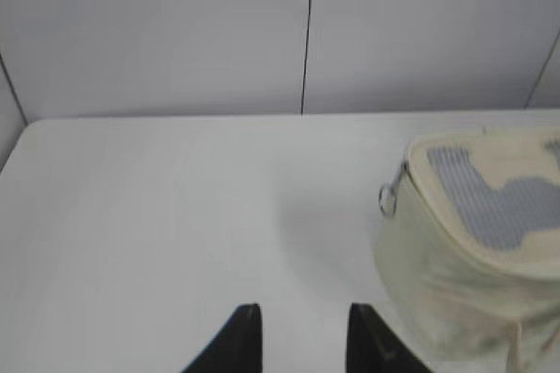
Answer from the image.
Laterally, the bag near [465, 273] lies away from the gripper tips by 4.7 inches right.
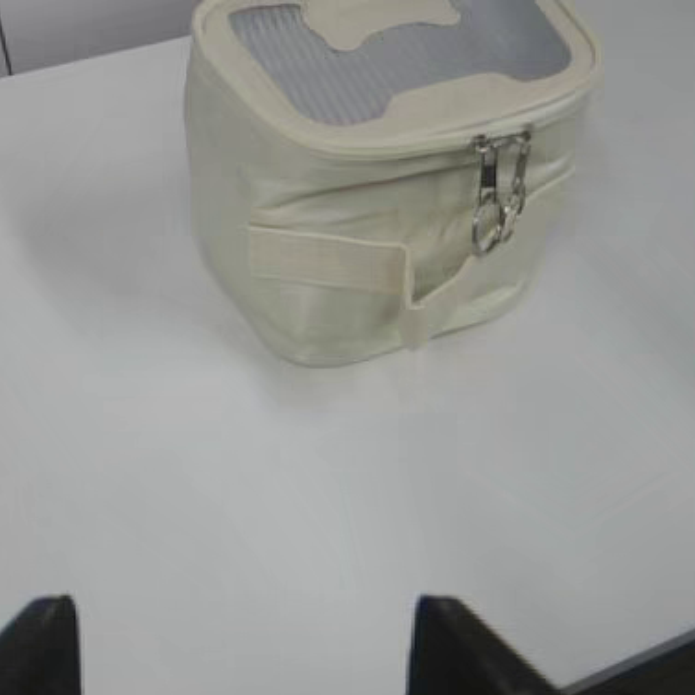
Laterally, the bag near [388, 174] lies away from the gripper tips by 2.5 inches right.
